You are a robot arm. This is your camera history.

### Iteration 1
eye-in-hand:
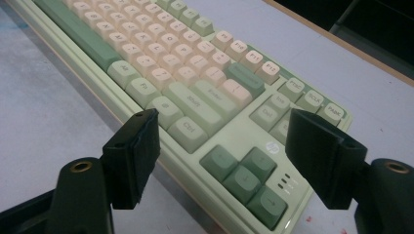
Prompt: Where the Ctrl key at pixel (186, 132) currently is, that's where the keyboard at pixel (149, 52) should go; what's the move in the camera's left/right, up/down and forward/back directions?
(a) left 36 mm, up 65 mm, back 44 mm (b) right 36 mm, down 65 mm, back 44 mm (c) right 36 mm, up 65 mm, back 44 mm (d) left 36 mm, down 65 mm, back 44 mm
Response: b

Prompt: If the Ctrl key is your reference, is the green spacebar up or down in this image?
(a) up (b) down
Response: a

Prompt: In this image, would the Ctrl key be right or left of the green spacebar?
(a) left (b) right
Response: b


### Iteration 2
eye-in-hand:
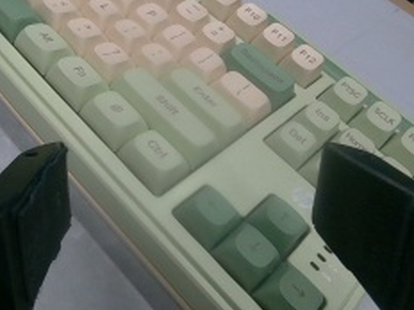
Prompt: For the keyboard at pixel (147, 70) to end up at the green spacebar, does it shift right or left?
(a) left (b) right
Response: a

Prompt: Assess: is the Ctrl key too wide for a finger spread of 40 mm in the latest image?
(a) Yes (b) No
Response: b

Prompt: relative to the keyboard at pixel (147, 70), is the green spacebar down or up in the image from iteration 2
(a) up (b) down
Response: a

